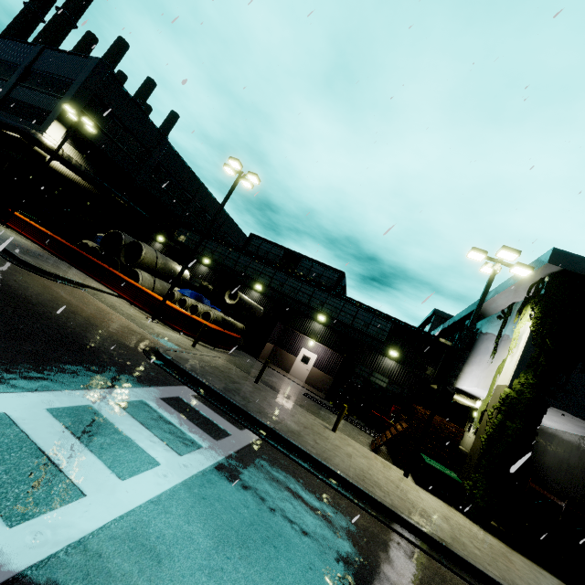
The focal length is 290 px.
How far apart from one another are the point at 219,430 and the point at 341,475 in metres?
3.51

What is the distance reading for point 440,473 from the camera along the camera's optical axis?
36.1 ft

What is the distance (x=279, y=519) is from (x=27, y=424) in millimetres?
4215

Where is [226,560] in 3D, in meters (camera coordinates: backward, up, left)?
(-3.71, -3.41, 0.84)

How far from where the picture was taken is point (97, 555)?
297cm

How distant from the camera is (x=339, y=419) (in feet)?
40.8

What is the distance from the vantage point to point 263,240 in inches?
1182

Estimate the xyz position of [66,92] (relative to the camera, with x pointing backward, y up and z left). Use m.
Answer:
(-23.27, 15.89, 17.99)

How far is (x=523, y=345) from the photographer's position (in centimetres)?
1149

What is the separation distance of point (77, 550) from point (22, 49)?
41.8m

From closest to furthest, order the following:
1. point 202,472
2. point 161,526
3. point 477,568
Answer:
point 161,526 < point 202,472 < point 477,568

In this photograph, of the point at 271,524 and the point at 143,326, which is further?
the point at 143,326

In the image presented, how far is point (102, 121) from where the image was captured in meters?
25.8

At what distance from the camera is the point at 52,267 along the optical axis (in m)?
15.1

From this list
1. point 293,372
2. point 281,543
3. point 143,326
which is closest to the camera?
point 281,543

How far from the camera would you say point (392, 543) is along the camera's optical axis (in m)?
6.39

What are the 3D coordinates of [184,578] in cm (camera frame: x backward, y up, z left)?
(-321, -314, 119)

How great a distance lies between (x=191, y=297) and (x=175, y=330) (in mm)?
5351

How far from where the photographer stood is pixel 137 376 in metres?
7.95

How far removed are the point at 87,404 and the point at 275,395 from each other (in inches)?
351

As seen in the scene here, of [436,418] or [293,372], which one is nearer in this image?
[436,418]

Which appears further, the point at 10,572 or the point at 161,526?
the point at 161,526

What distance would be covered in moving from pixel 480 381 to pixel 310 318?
1202 centimetres
